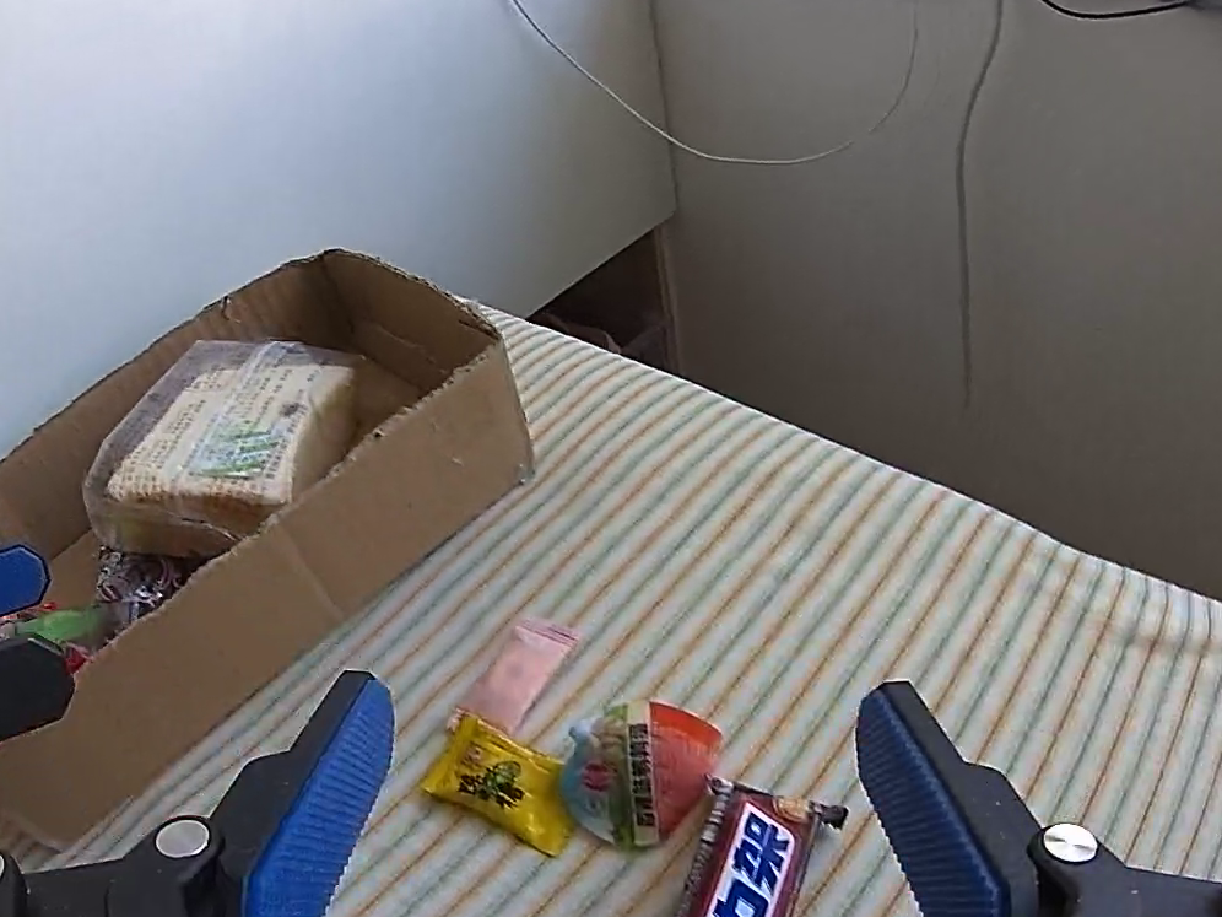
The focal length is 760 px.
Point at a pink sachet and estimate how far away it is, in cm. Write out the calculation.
Position in the image: (520, 674)
Endpoints: (486, 721), (552, 621)
Size in the image = √((552 - 486)² + (721 - 621)²) = 120 px
Real size ≈ 3.9 cm
Depth = focal length · real size / size in the image = 760 · 3.9 / 120 = 24.7 cm
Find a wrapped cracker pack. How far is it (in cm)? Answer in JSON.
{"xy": [232, 441], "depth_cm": 24.8}
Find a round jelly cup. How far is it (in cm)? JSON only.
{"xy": [645, 785], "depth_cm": 19.0}
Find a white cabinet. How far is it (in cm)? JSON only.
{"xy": [122, 60], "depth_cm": 29.0}
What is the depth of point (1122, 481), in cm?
52.7
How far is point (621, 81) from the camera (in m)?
0.59
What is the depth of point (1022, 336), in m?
0.53
